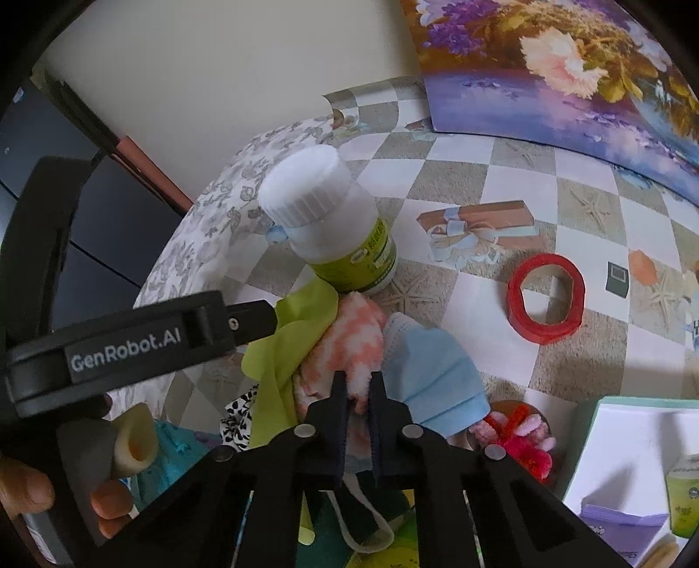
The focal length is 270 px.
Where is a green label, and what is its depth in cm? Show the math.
Pixel: (365, 267)
Edges: (330, 284), (393, 241)
Apparent size = √((393 − 330)² + (284 − 241)²) = 76 px
Real size ≈ 4.9 cm
Distance from the camera = focal length × real size / apparent size = 270 × 4.9 / 76 = 17.4 cm
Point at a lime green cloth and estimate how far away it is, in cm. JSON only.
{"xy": [306, 312], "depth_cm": 16.2}
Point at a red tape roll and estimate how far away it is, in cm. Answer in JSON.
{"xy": [542, 334], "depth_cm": 12.3}
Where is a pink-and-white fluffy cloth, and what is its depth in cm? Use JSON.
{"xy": [350, 346], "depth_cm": 13.1}
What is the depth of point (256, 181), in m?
0.37
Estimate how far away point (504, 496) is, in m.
0.04
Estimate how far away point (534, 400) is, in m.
0.12
